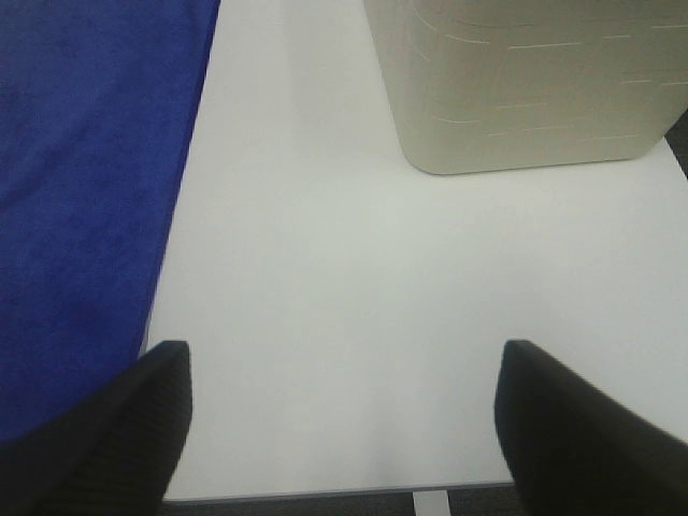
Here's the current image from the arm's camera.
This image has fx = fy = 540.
Seen from the wrist camera, the beige basket at (527, 87) is offset from the fingertips by 11 cm to the right.
Measured in the wrist cam image, the beige basket at (527, 87)'s vertical distance from the end effector's aim line is 4 cm up.
